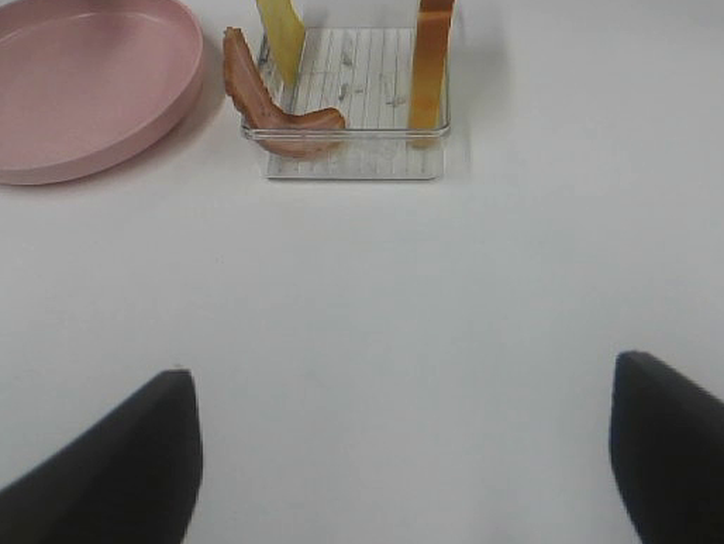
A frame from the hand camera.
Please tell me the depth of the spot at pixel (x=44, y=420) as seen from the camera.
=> Approximately 0.389 m.
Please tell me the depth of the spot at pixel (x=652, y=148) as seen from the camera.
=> Approximately 0.475 m.
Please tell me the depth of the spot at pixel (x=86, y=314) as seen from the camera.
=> Approximately 0.426 m.
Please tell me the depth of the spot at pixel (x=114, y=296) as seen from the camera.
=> Approximately 0.433 m.
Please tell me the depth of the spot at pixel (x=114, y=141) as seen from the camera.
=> Approximately 0.469 m.
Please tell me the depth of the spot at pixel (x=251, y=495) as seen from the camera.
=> Approximately 0.358 m.
